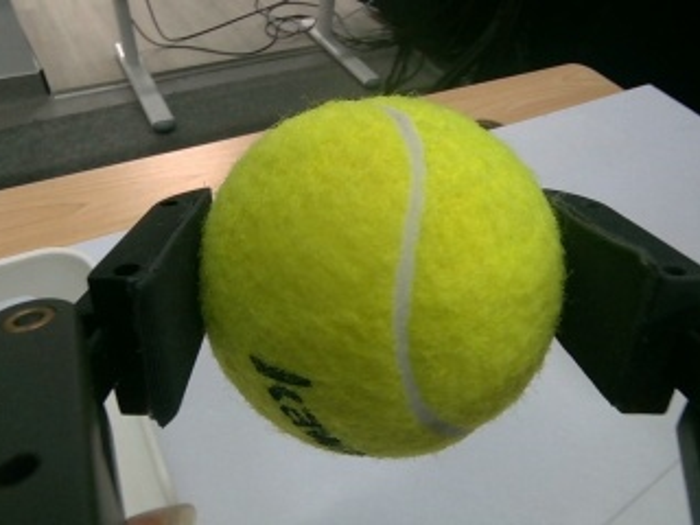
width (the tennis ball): 6 cm.
